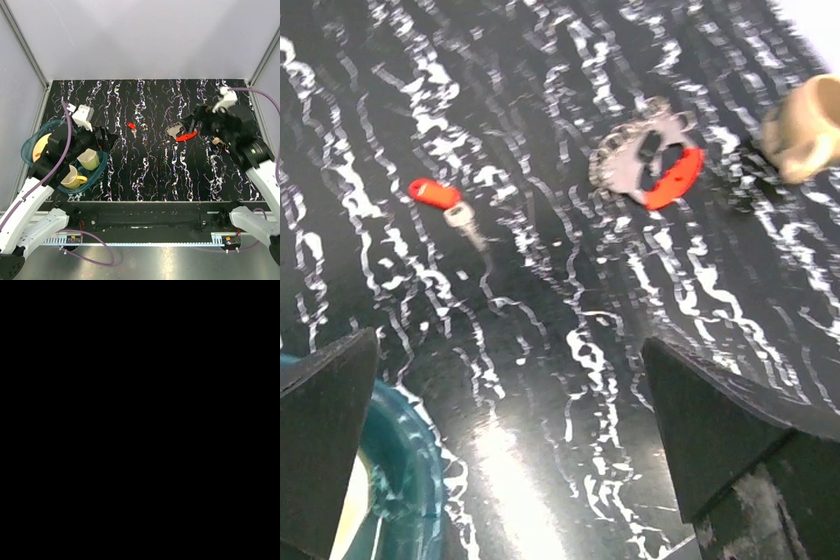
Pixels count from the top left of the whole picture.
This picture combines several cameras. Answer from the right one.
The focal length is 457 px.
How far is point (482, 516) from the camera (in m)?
0.354
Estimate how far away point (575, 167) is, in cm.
49.8
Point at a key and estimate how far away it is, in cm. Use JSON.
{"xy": [445, 205], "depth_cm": 44.0}
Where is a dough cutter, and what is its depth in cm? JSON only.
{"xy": [651, 169], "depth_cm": 52.1}
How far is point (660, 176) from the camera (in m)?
0.521
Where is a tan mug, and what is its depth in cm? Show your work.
Location: (819, 123)
Opposite edges: (791, 91), (838, 162)
Apparent size = sqrt((838 - 791)**2 + (162 - 91)**2) = 85 px
Real size ~ 9.7 cm
Depth = focal length * real size / apparent size = 457 * 9.7 / 85 = 52.2 cm
